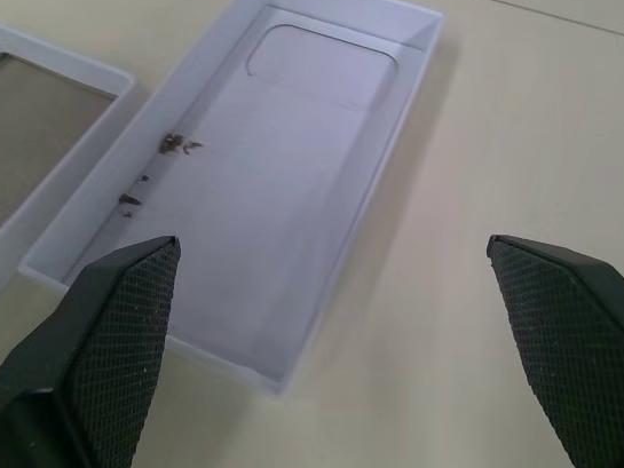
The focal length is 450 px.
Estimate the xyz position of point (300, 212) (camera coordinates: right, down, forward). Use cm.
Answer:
(-0.5, -1.0, 21.0)

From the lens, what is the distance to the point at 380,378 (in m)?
0.172

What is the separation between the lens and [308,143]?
232mm

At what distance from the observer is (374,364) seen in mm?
174

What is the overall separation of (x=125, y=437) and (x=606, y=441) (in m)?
0.072

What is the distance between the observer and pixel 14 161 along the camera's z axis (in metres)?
0.223

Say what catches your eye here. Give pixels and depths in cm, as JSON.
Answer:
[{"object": "lid", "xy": [269, 152], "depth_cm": 22.9}]

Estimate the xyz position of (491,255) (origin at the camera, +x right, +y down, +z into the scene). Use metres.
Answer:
(0.040, 0.005, 0.103)

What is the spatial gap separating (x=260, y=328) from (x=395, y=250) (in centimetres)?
6.7

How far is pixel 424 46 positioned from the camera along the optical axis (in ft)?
0.843

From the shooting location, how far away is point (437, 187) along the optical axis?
217 mm

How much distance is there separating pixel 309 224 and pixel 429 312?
6.4 cm

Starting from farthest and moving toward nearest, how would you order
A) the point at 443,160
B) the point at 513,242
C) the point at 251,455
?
the point at 443,160
the point at 251,455
the point at 513,242

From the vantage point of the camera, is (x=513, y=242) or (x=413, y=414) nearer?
(x=513, y=242)

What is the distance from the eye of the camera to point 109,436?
6.5cm

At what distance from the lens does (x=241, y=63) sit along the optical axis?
10.30 inches

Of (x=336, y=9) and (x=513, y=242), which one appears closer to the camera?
(x=513, y=242)

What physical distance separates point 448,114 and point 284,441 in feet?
0.586
